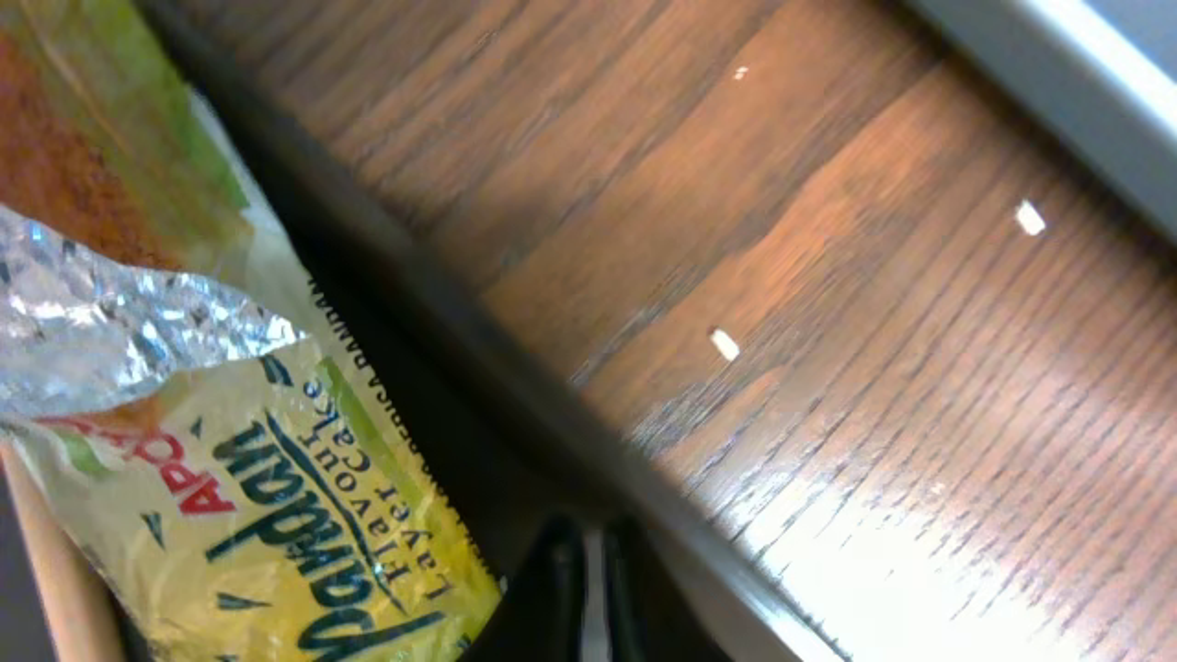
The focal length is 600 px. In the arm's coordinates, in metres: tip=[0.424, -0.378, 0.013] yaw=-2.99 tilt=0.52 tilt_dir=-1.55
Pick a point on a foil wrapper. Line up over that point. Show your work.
Foil wrapper: pixel (107, 322)
Spot straight below the gripper: (582, 520)
Offset right in the image ≈ -0.057 m
Offset up in the image ≈ 0.033 m
Image right, in the arm's axes = (cos(yaw), sin(yaw)) = (cos(-2.99), sin(-2.99)) = (-0.989, -0.151)
Image up, in the arm's axes = (-sin(yaw), cos(yaw)) = (0.151, -0.989)
Move = offset right · image right + offset up · image up = -0.057 · (-0.989, -0.151) + 0.033 · (0.151, -0.989) = (0.061, -0.024) m
Target = tip + move = (0.424, -0.378) + (0.061, -0.024) = (0.485, -0.402) m
Distance to move = √(0.061² + (-0.024)²) = 0.066 m
Already lined up (within 0.02 m)? 0.066 ≥ 0.02, so no
